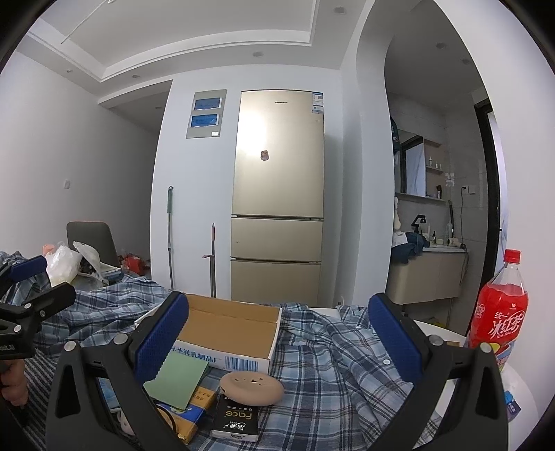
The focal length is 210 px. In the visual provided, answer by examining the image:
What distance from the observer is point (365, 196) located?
1.246 meters

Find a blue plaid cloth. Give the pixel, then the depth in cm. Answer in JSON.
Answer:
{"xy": [329, 364], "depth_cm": 28.6}

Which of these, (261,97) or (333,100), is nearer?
(261,97)

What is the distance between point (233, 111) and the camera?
1651 millimetres

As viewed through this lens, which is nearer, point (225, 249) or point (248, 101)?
point (248, 101)

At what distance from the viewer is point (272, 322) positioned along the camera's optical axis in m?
0.436

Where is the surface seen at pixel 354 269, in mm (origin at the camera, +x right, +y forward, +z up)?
(508, 1320, -249)

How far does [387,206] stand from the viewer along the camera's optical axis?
1.240m

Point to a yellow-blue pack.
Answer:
(189, 415)

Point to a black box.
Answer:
[236,421]

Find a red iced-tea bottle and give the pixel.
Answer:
(496,312)

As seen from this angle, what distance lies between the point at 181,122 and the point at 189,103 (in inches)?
8.57

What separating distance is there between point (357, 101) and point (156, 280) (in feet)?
7.474

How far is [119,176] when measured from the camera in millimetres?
2523

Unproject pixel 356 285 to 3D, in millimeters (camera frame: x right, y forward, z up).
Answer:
(513, 1284, -347)

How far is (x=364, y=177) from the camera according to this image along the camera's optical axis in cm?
123.8

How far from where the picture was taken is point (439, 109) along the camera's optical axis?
1546 mm

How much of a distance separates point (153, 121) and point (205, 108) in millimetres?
1850

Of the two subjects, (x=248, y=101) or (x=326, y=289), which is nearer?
(x=248, y=101)

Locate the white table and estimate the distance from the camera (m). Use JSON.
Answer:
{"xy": [447, 333], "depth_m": 0.329}

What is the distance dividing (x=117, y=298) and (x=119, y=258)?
112.73 inches

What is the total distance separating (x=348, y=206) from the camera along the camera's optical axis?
1.522m
